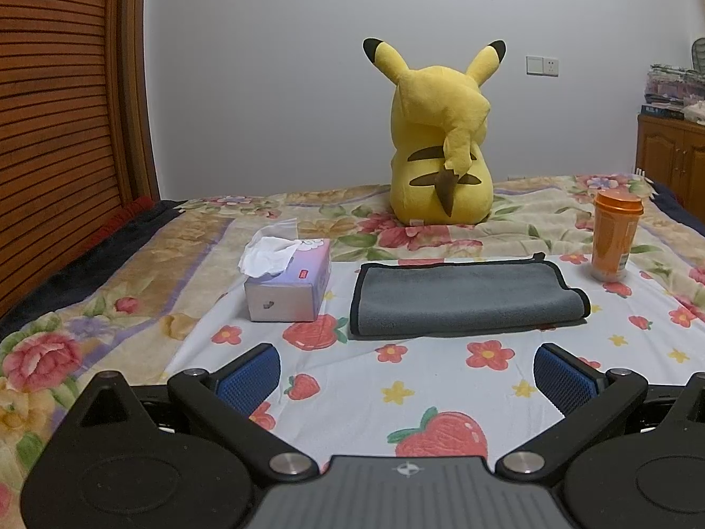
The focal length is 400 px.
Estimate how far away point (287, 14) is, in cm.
151.1
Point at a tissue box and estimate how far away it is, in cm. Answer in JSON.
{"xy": [289, 296], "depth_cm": 47.4}
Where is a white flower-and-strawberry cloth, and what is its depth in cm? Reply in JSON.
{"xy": [425, 394], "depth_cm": 36.7}
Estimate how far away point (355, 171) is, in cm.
184.2
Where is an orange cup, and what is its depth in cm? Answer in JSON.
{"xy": [617, 207], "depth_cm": 52.6}
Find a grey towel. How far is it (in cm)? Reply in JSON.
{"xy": [505, 294], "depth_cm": 52.1}
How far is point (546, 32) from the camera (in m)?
1.629
